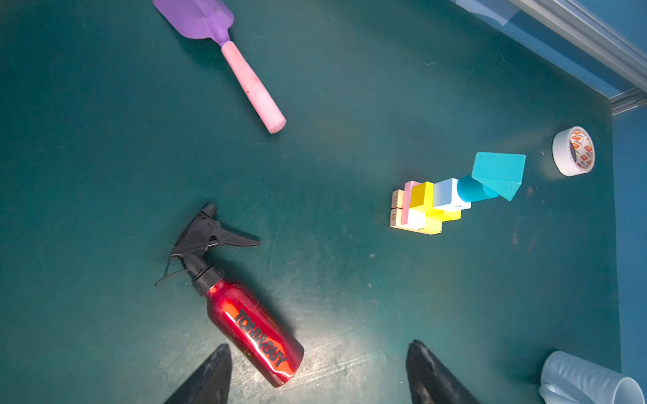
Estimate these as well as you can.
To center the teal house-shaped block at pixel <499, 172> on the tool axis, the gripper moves 0.18 m right and 0.03 m up.
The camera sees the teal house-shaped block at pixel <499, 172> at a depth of 0.22 m.
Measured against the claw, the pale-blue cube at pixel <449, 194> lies right.
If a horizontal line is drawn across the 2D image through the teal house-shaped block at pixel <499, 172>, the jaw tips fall below it.
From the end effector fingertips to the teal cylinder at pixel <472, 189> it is 0.24 m.
